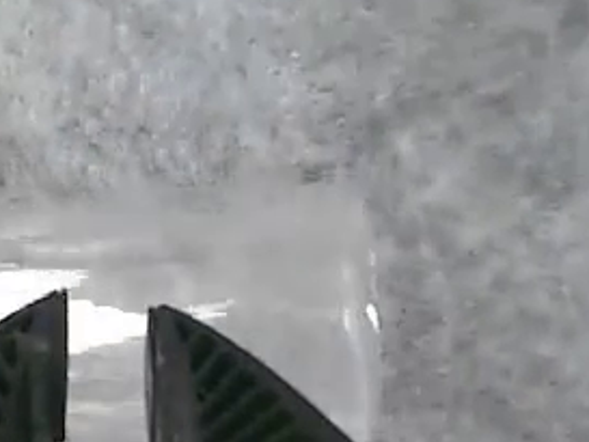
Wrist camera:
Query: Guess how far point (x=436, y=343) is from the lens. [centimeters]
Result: Roughly 19.8 centimeters from the viewpoint.
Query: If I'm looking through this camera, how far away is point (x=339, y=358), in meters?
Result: It's about 0.200 meters away.
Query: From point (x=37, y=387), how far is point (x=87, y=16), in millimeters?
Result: The distance is about 69 millimeters.
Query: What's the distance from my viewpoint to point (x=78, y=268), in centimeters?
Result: About 19.0 centimeters from the camera.
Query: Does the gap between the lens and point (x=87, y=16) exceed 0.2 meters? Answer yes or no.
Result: no
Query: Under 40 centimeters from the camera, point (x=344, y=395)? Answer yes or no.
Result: yes
